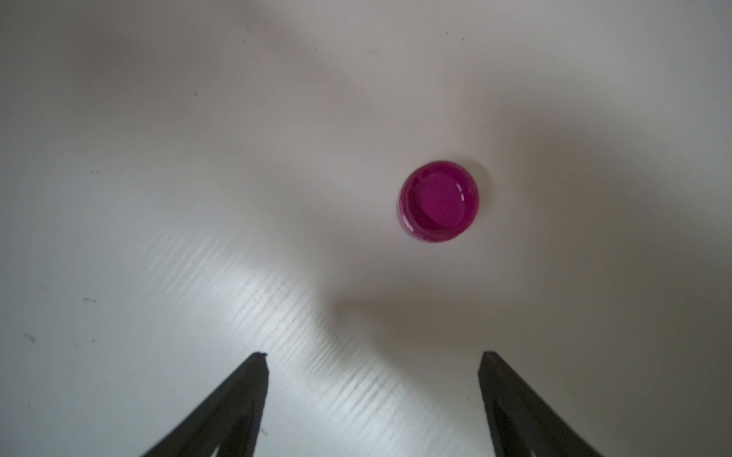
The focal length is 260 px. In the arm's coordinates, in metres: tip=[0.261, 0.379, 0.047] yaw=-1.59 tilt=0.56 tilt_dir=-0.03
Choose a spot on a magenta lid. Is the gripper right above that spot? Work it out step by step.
Magenta lid: at (438, 195)
Where the gripper would land: (370, 338)
Gap right in the image ~ 0.032 m
Gap up in the image ~ 0.067 m
Image right, in the arm's axes = (cos(yaw), sin(yaw)) = (cos(-1.59), sin(-1.59)) = (-0.019, -1.000)
Image up, in the arm's axes = (-sin(yaw), cos(yaw)) = (1.000, -0.019)
Move = gap right * image right + gap up * image up = 0.032 * (-0.019, -1.000) + 0.067 * (1.000, -0.019) = (0.066, -0.033) m
New position = tip + move = (0.261, 0.379) + (0.066, -0.033) = (0.327, 0.346) m
Distance to move = sqrt(0.066**2 + (-0.033)**2) = 0.074 m
Lined up (within 0.02 m)? 0.074 >= 0.02, so no
